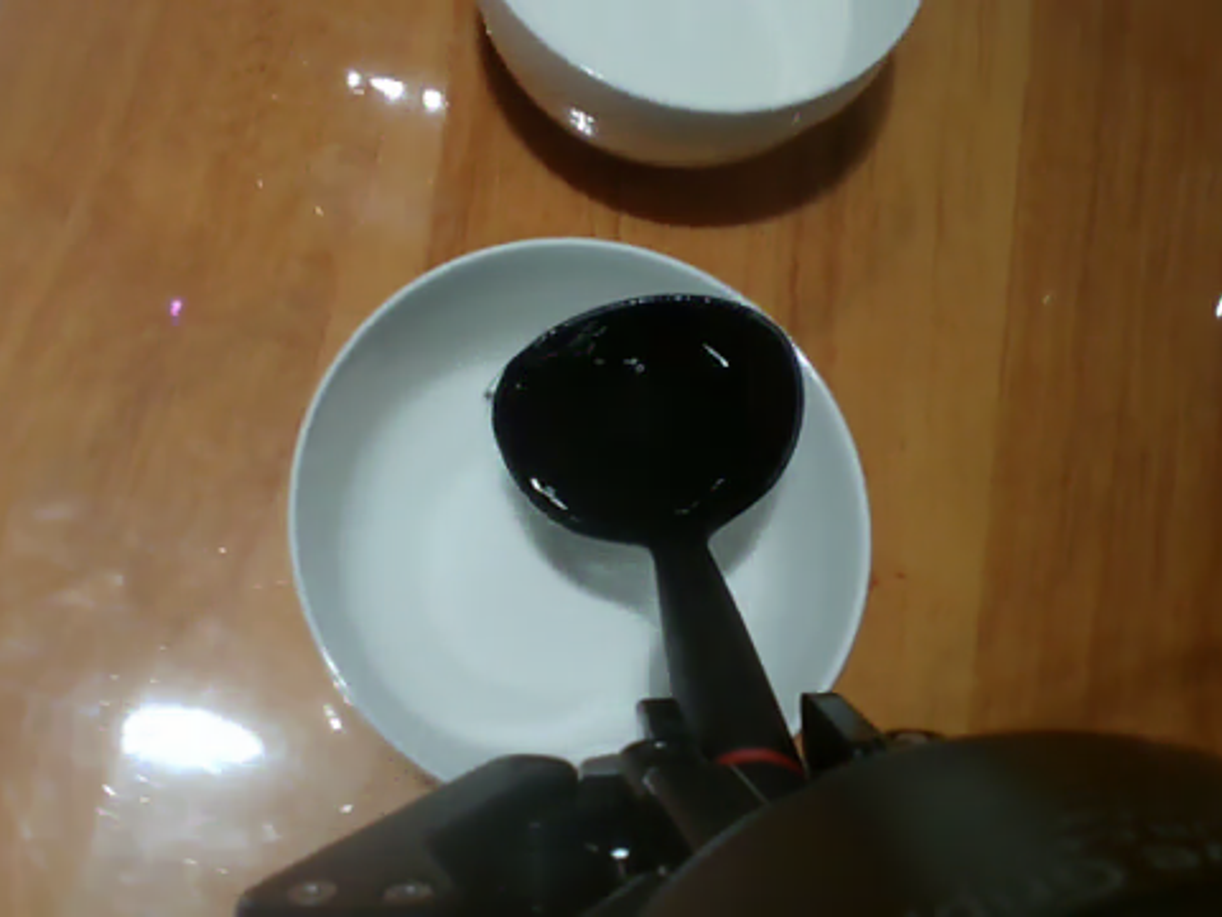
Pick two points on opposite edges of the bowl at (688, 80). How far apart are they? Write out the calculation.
Physical span ≈ 12.9 cm
Edge pixels: (520, 82), (869, 82)
Span in pixels = 869 − 520 = 349 px
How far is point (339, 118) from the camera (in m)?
0.478
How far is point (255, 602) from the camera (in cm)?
41.1
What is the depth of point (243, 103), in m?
0.474
